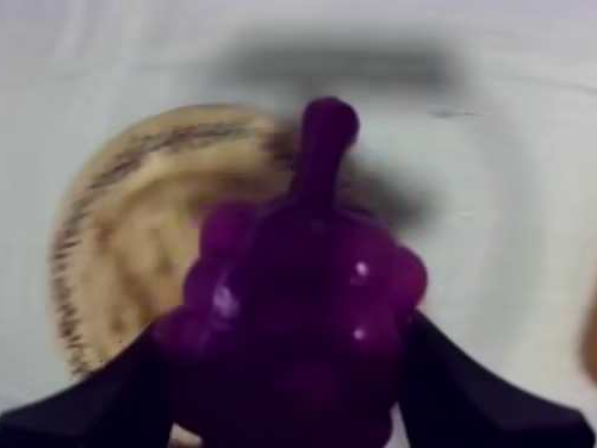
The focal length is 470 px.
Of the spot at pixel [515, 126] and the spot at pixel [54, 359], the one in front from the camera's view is the spot at pixel [515, 126].
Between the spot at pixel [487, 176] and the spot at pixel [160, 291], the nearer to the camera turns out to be the spot at pixel [487, 176].
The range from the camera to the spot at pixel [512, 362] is 31.9 cm.
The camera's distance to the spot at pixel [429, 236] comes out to 32.1 cm.
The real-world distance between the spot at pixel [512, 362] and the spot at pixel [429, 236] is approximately 12.2 cm.
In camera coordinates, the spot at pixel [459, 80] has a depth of 30.5 cm.
